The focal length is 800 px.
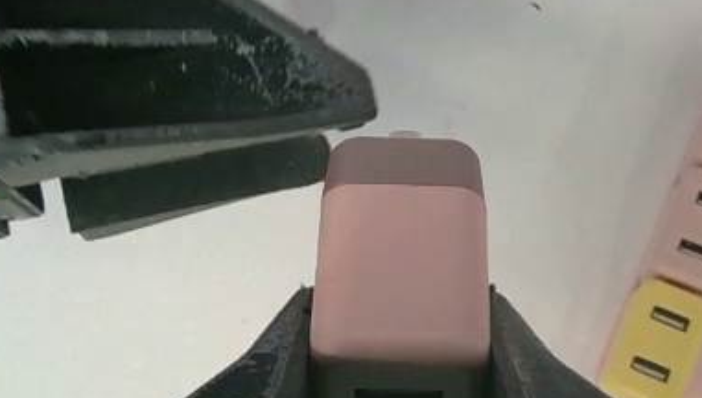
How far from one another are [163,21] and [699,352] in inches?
7.54

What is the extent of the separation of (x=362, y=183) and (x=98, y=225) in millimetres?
129

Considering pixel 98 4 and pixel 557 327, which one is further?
pixel 557 327

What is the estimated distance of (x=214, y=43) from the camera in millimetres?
176

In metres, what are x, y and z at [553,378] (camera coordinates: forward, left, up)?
(0.099, -0.026, -0.023)

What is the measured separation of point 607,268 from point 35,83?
0.247 meters

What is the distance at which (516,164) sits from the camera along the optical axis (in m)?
0.354

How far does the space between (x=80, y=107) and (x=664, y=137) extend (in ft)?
0.863

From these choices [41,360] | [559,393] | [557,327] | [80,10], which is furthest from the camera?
[41,360]

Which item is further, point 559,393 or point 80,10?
point 80,10

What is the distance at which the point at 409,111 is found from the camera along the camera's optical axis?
0.373 meters

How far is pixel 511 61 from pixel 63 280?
23.6 cm

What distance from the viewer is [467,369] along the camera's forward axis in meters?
0.113

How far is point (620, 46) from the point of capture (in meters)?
0.360

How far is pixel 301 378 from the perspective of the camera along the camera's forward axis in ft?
0.346

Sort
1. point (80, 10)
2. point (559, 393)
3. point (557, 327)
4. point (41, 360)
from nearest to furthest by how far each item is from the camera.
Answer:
point (559, 393) < point (80, 10) < point (557, 327) < point (41, 360)

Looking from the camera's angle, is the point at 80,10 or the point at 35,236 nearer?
the point at 80,10

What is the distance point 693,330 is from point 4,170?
0.678 feet

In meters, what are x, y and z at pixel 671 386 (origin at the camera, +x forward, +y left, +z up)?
(0.247, -0.103, -0.060)

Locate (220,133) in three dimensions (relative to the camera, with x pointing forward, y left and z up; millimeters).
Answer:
(169, 27, 14)

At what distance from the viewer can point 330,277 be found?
12.0 cm

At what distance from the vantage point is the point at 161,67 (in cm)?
17.2

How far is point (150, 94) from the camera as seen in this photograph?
17.0cm
